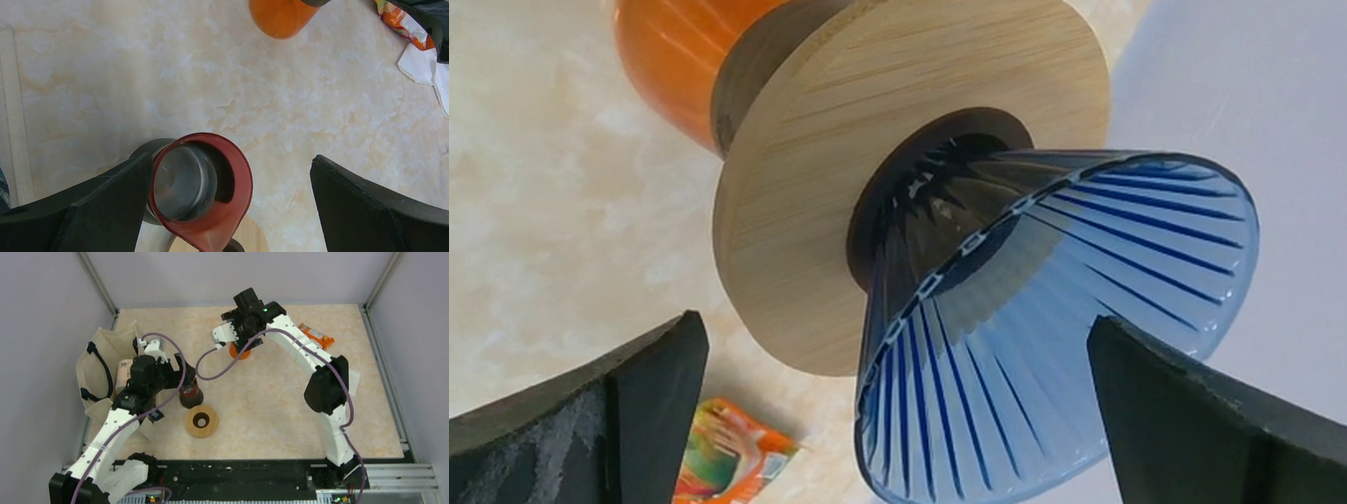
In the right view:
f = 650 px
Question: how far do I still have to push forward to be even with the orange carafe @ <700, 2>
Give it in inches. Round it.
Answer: 4 in forward.

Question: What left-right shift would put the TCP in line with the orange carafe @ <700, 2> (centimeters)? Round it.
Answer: Estimate: 6 cm left.

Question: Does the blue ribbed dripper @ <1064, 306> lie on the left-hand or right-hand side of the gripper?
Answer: Right, no doubt.

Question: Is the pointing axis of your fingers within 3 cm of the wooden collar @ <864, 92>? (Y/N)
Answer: N

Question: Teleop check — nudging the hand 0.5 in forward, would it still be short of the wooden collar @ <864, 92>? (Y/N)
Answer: Y

